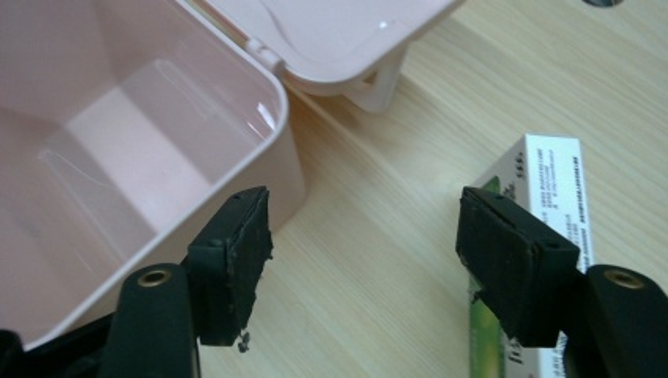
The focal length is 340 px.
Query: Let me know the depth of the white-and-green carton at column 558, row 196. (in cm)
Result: ~17.4 centimeters.
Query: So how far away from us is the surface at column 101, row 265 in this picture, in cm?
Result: ~26.3 centimeters.
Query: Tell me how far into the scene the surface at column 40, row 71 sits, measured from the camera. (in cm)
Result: ~25.8 centimeters.
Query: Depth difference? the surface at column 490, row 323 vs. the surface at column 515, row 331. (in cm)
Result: ~13.1 centimeters.
